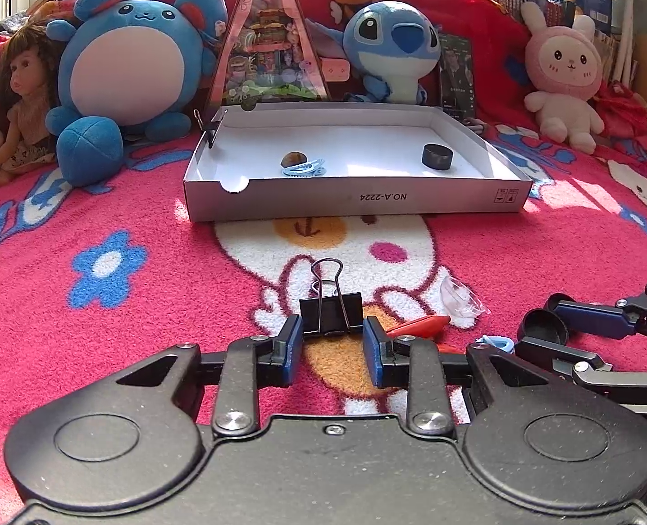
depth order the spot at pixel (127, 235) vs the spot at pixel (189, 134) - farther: the spot at pixel (189, 134)
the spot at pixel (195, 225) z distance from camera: 24.0 cm
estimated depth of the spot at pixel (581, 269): 22.2 cm
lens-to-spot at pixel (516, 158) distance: 37.9 cm
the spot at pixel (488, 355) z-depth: 8.9 cm
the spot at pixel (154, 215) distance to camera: 24.5 cm
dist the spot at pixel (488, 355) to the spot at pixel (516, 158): 39.2 cm
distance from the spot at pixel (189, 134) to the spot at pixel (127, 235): 22.4 cm
